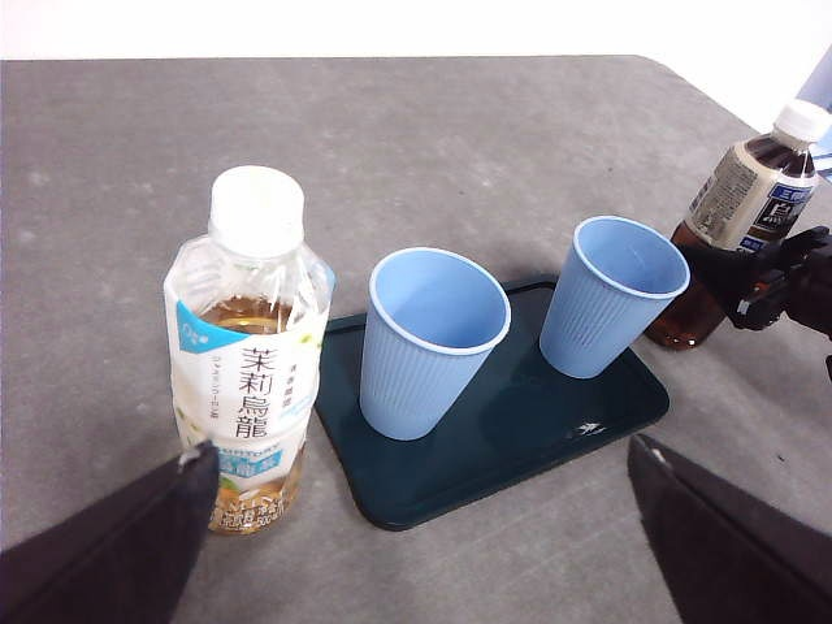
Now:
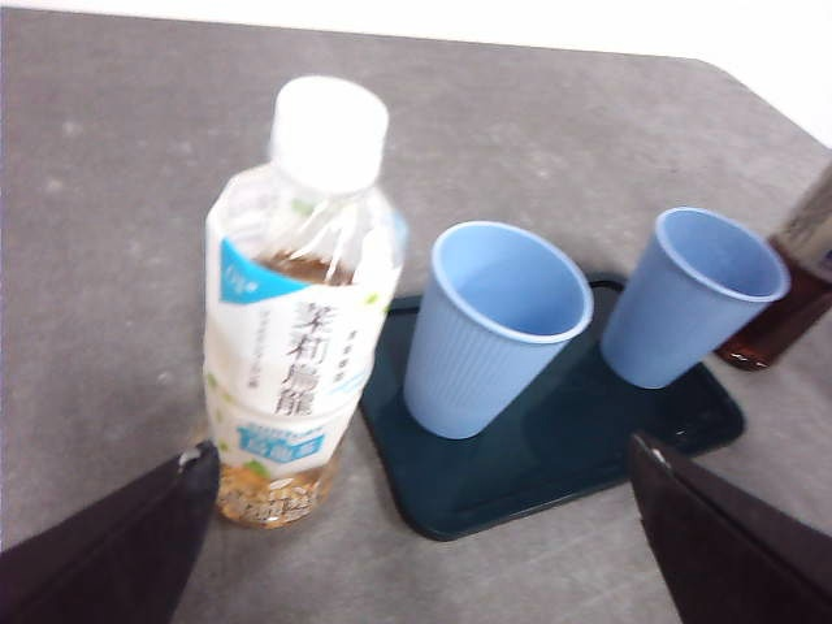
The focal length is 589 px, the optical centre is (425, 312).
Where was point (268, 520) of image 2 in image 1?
[242, 527]
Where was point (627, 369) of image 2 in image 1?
[562, 363]
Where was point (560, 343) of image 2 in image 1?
[485, 352]
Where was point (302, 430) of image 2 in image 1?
[260, 449]
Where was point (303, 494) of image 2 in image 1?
[271, 502]
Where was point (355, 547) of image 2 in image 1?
[322, 543]
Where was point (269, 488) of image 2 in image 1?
[239, 499]
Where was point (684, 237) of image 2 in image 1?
[600, 244]
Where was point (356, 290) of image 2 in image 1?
[291, 334]
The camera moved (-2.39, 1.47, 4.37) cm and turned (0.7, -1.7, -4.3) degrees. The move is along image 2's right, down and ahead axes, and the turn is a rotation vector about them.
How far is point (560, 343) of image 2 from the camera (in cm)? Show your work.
In image 1: (485, 352)
Lens distortion: small
Without the rotation = (485, 352) rotated by (-0.7, 1.7, 4.3) degrees = (499, 364)
Disparity in x = 499 - 560 = -61 px
Pixels from centre = 499 - 425 = 74 px
Depth = (focal length · move right - pixels from centre · move ahead) / disparity = (589 · (-2.39) - 74 · 4.37) / (-61) = (-1407.71 - 323.38) / (-61) = -1731.09 / (-61) = 28.4 cm
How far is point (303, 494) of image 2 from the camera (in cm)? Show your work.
In image 1: (271, 502)
Lens distortion: small
Without the rotation = (271, 502) rotated by (-0.7, 1.7, 4.3) degrees = (275, 497)
Disparity in x = 275 - 303 = -28 px
Pixels from centre = 275 - 425 = -150 px
Depth = (focal length · move right - pixels from centre · move ahead) / disparity = (589 · (-2.39) - (-150) · 4.37) / (-28) = (-1407.71 - (-655.5)) / (-28) = -752.21 / (-28) = 26.9 cm
